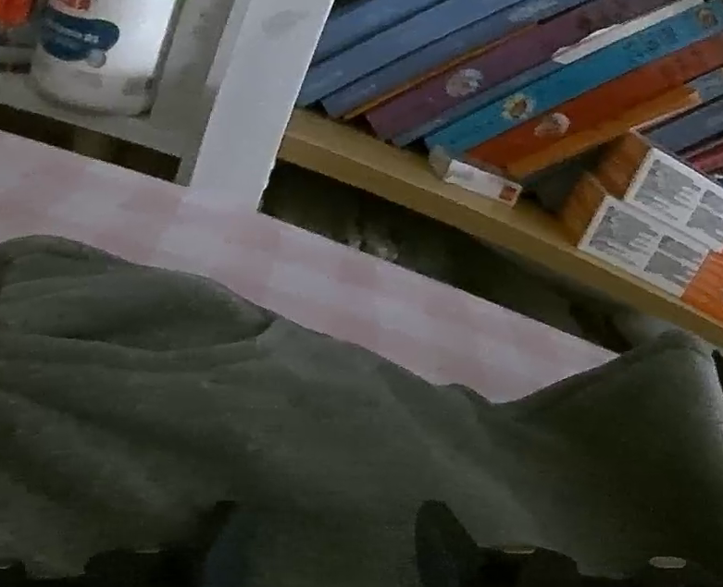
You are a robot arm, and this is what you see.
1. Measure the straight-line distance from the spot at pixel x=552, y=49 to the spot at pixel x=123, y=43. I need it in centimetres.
Roughly 27 centimetres in a straight line.
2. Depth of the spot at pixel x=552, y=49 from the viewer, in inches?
The camera is 16 inches from the spot at pixel x=552, y=49.
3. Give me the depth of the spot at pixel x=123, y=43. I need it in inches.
Approximately 15 inches.
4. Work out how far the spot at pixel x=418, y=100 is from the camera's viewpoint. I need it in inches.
The camera is 17 inches from the spot at pixel x=418, y=100.
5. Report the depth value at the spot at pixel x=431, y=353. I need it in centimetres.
Somewhere near 31 centimetres.
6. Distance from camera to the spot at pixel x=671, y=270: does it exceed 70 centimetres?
No
